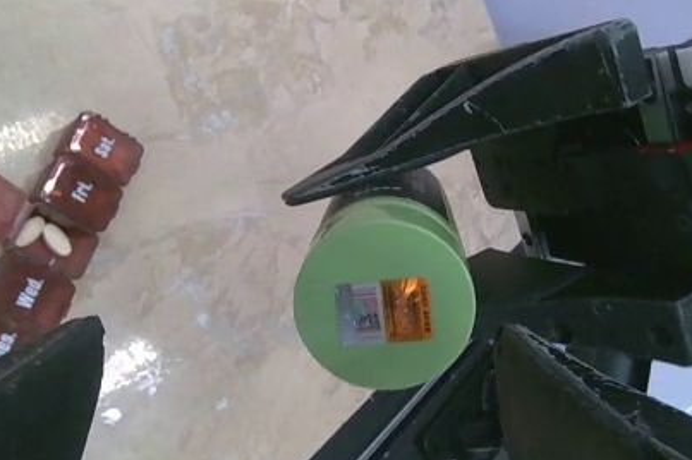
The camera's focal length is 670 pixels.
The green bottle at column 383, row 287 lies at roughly 7.1 in from the camera.
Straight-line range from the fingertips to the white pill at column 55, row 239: 9.3 in.
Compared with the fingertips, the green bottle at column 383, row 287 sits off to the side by 0.9 in right.
